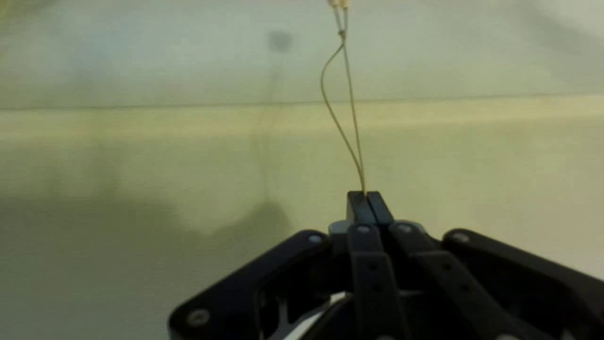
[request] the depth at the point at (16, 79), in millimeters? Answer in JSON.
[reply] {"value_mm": 295}
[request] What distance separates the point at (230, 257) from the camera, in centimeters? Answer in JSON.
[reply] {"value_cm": 23.2}
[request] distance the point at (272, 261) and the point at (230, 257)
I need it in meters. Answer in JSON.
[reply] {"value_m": 0.134}
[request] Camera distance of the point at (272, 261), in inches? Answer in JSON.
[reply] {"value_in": 4.2}
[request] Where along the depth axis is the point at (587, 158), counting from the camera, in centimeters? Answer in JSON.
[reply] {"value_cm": 30.6}
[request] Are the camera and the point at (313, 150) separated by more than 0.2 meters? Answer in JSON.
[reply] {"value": true}
